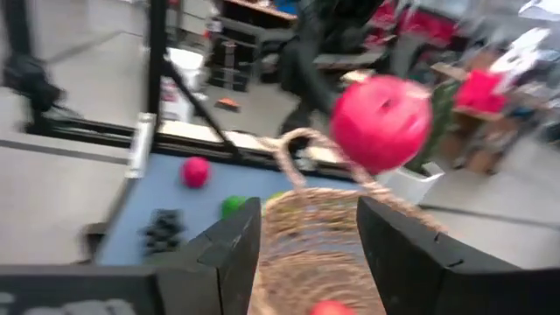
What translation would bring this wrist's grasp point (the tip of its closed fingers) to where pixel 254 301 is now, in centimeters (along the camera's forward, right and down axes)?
(15.0, -3.5, 11.3)

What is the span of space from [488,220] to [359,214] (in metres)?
3.076

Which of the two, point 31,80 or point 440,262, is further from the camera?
point 31,80

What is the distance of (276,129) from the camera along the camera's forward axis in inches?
113.77

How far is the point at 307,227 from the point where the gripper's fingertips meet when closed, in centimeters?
36.1

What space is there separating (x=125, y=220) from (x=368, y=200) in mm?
523

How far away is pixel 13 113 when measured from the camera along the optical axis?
6.456 feet

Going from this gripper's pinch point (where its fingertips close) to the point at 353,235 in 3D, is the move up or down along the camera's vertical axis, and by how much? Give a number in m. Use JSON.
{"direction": "down", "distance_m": 0.115}

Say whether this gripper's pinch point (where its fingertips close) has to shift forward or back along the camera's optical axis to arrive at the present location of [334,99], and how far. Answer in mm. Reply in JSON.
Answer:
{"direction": "forward", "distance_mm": 142}

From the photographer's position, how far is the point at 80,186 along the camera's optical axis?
5.228 ft

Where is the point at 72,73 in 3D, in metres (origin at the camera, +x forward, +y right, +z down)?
(2.686, -2.004, -0.813)

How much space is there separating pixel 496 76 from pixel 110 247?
3.339 metres

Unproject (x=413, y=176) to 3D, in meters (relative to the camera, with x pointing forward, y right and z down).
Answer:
(0.672, 0.315, 0.042)

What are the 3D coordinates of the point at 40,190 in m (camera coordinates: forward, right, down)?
(1.502, -1.290, 0.169)

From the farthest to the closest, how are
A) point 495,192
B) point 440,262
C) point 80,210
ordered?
point 495,192 > point 80,210 > point 440,262

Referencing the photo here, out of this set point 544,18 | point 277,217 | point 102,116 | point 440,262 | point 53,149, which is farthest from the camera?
point 544,18

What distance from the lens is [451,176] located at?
3.082 metres

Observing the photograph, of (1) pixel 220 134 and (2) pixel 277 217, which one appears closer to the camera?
(2) pixel 277 217

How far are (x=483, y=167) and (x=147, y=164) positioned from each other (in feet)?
12.564

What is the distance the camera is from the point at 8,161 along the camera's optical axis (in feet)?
5.270

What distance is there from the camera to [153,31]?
0.555m

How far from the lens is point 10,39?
0.542m

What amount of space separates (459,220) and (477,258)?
279.8 centimetres

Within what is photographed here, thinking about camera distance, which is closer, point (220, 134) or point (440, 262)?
point (440, 262)

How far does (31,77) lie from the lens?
0.567m

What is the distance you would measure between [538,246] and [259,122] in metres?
2.711

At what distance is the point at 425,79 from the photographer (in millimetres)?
3258
